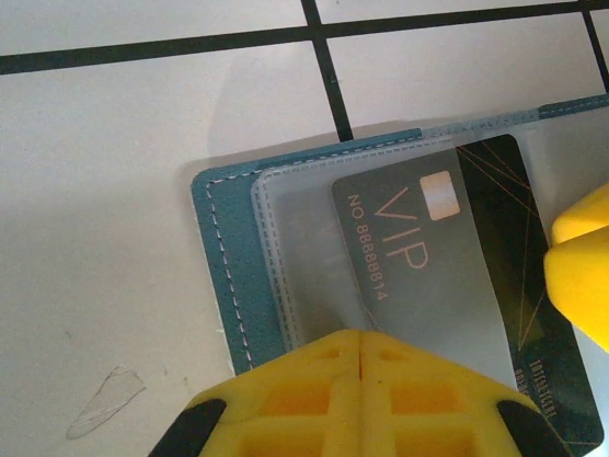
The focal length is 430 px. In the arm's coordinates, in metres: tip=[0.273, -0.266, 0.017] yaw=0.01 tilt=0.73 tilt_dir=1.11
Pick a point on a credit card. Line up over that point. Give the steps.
Credit card: at (438, 261)
Where the gripper would land: (339, 348)
Gap right in the image ~ 0.022 m
Gap up in the image ~ 0.020 m
Image right, in the arm's axes = (cos(yaw), sin(yaw)) = (cos(0.01), sin(0.01)) = (1.000, 0.010)
Image up, in the arm's axes = (-sin(yaw), cos(yaw)) = (-0.010, 1.000)
Move = gap right * image right + gap up * image up = 0.022 * (1.000, 0.010) + 0.020 * (-0.010, 1.000) = (0.022, 0.020) m
Target = tip + move = (0.273, -0.266) + (0.022, 0.020) = (0.295, -0.246) m
Length of the move = sqrt(0.022**2 + 0.020**2) = 0.030 m
Lined up before the move (within 0.02 m)? 0.030 >= 0.02, so no
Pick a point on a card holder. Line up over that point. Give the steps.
Card holder: at (225, 250)
Where the gripper would land: (339, 348)
Gap right in the image ~ -0.028 m
Gap up in the image ~ 0.022 m
Image right, in the arm's axes = (cos(yaw), sin(yaw)) = (cos(0.01), sin(0.01)) = (1.000, 0.010)
Image up, in the arm's axes = (-sin(yaw), cos(yaw)) = (-0.010, 1.000)
Move = gap right * image right + gap up * image up = -0.028 * (1.000, 0.010) + 0.022 * (-0.010, 1.000) = (-0.028, 0.022) m
Target = tip + move = (0.273, -0.266) + (-0.028, 0.022) = (0.245, -0.244) m
Length of the move = sqrt((-0.028)**2 + 0.022**2) = 0.036 m
Lined up before the move (within 0.02 m)? 0.036 >= 0.02, so no
